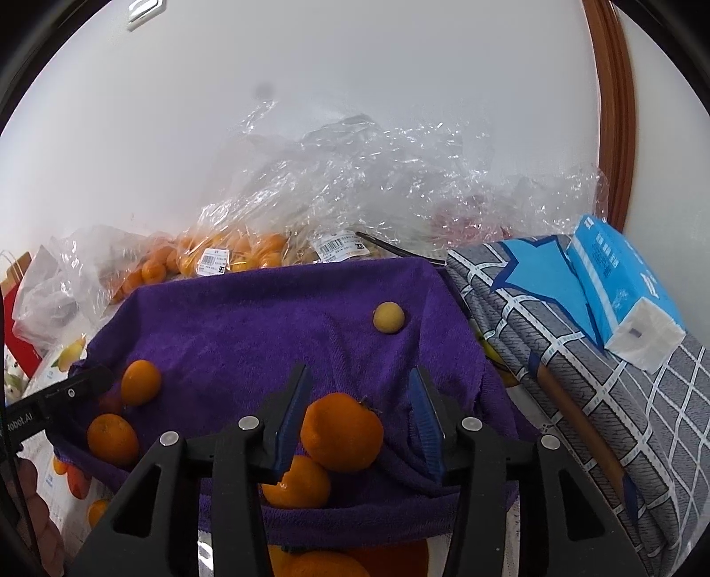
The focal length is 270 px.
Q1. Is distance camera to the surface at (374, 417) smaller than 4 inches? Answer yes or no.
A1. no

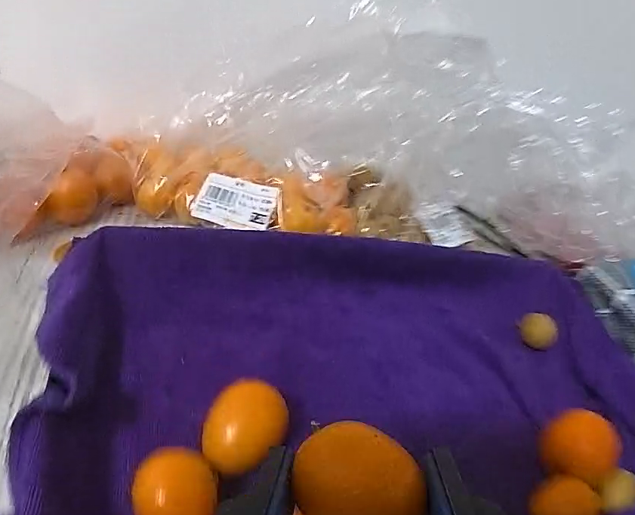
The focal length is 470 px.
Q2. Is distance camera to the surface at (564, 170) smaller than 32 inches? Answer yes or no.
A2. yes

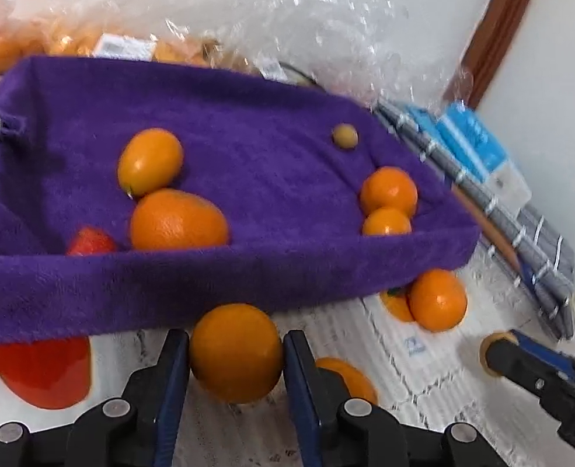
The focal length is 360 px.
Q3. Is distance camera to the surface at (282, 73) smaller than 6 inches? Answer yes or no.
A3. no

